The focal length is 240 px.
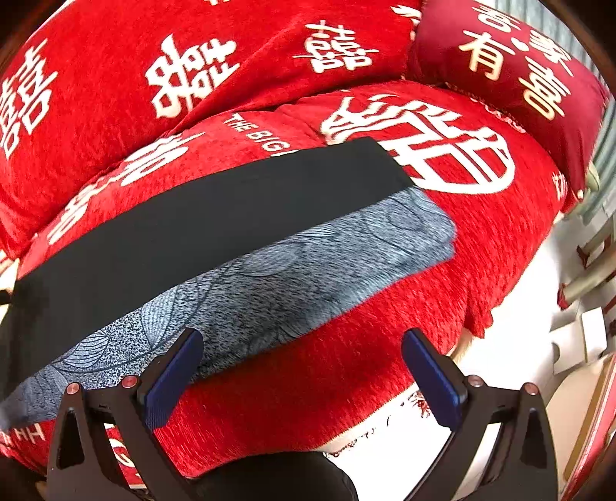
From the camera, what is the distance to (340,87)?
419 mm

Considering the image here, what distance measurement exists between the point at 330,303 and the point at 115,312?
152mm

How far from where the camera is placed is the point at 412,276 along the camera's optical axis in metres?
0.171

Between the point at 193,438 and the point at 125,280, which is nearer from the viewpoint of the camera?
the point at 193,438

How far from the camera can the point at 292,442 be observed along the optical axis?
13.0 centimetres

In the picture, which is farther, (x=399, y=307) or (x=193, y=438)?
(x=399, y=307)

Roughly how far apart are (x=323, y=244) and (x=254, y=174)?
0.092 meters

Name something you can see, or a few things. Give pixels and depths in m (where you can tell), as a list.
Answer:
- backrest (231, 57)
- darker red pillow (520, 77)
- blue-grey patterned strip (308, 270): 0.146 m

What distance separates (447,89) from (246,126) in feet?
1.779

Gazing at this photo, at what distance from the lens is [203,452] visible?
112 mm

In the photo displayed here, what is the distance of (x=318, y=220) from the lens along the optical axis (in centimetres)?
16.3

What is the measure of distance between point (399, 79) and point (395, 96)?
0.824ft

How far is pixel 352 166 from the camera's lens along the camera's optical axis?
19.5 cm

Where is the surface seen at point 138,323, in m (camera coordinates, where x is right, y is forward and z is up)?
(-0.108, 0.126, -0.040)

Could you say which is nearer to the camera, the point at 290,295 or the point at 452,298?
the point at 290,295

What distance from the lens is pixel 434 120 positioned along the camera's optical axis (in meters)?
0.274

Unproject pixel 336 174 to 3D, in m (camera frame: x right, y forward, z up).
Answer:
(0.029, 0.188, 0.074)

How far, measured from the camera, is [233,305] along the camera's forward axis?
0.134m
